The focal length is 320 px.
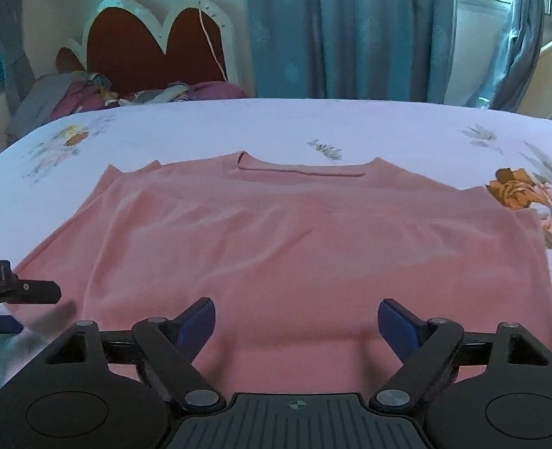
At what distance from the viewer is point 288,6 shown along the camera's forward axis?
3.546ft

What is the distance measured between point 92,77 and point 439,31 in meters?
1.702

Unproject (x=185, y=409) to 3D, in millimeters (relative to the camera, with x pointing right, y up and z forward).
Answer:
(-18, -37, 55)

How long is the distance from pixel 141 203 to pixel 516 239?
392 millimetres

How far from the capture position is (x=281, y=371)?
0.193 m

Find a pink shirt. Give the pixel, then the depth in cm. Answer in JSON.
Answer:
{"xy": [298, 246], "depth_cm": 26.6}

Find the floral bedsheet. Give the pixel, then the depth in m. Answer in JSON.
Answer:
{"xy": [253, 120], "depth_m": 0.499}

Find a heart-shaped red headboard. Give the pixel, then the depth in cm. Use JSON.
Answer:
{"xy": [158, 50], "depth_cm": 141.5}

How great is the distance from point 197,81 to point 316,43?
626 mm

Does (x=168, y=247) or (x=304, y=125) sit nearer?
(x=168, y=247)

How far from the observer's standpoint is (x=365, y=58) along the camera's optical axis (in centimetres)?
113.6

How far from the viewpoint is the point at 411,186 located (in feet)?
1.053

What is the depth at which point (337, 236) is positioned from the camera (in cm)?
26.9

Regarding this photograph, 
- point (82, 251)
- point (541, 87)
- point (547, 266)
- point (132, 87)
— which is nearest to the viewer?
point (547, 266)

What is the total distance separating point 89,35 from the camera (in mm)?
1448

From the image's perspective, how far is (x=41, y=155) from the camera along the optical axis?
0.544 meters

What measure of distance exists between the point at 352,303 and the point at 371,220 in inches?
3.81

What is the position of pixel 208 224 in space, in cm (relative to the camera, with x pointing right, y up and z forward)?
(-6.4, 0.0, 30.6)

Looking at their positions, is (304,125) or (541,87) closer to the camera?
(304,125)

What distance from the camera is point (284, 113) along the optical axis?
1.669 ft
